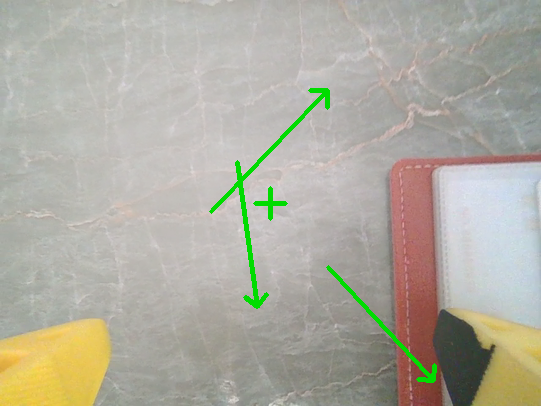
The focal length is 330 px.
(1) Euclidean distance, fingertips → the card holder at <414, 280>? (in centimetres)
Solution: roughly 5.6 cm
